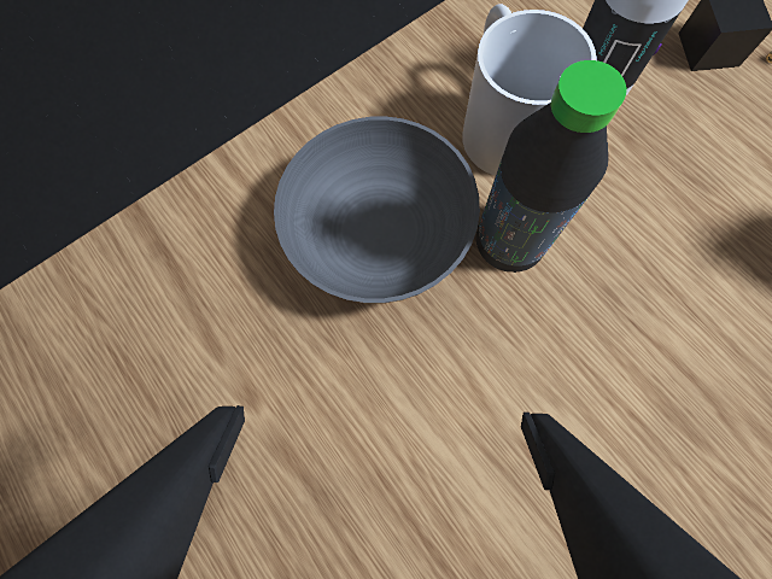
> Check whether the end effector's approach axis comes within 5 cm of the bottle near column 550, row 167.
Nope
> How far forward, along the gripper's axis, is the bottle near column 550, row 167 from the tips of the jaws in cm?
12.3
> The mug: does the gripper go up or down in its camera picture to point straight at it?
up
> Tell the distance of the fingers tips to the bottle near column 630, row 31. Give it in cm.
34.1
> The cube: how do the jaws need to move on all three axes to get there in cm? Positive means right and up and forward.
[26.9, 13.8, 30.7]
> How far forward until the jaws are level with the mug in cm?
29.5
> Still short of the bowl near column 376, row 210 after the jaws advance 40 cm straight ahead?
Nope
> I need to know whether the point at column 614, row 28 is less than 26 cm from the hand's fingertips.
Nope
